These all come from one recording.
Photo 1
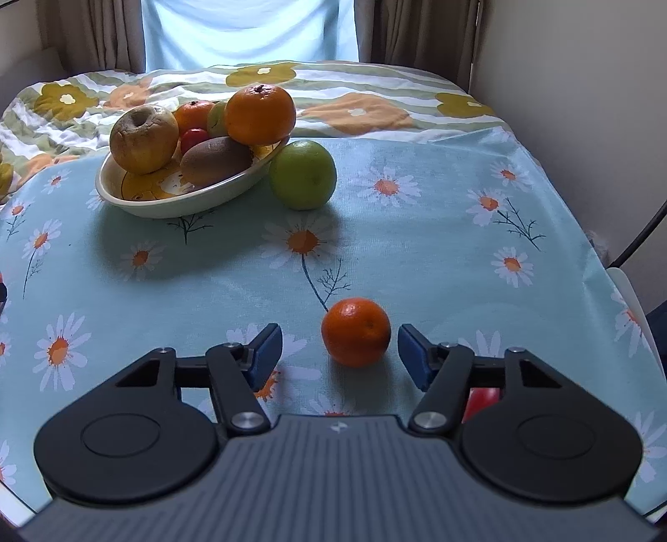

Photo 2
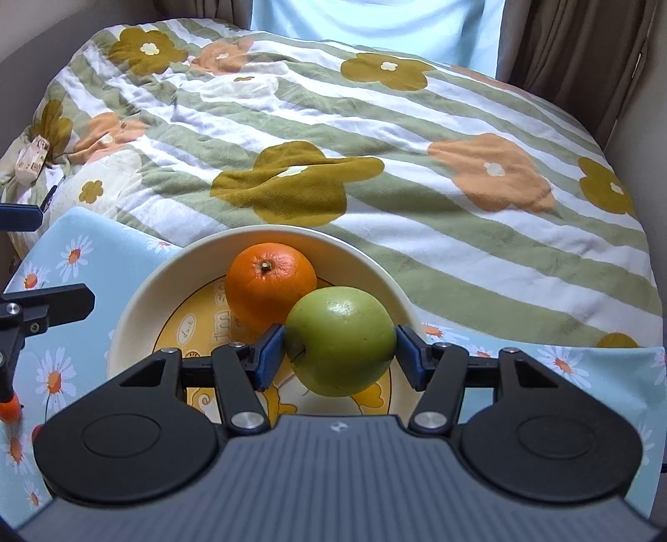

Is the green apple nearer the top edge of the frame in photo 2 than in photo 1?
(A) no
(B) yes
(A) no
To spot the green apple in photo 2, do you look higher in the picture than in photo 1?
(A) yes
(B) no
(B) no
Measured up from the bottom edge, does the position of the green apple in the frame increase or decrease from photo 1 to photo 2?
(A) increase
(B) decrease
(B) decrease
